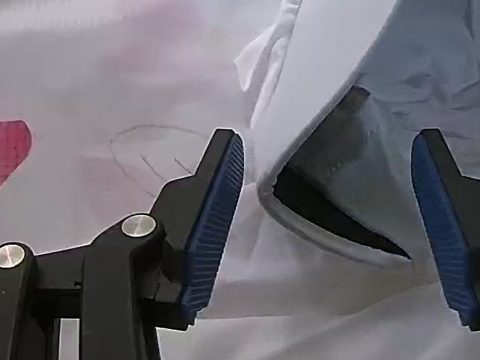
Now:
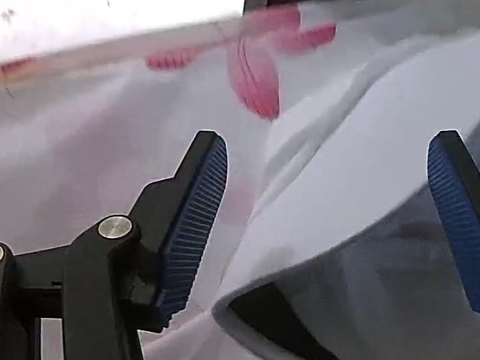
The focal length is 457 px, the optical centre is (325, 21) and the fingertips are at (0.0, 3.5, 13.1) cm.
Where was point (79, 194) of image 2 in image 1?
[143, 58]
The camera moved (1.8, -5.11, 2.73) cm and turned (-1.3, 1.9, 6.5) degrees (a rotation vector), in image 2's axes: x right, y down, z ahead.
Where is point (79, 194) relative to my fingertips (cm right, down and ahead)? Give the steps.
In image 1: (143, 58)
Lens distortion: too large to triangulate
Depth by eye ≈ 16.0 cm
Right of the camera ≈ -10.2 cm
Down from the camera ≈ 7.2 cm
Offset = (right, down, depth) − fingertips = (-10.2, 7.2, 16.0) − (0.0, 3.5, 13.1) = (-10.2, 3.7, 2.9) cm
Would closing now pinch that exact spot? no
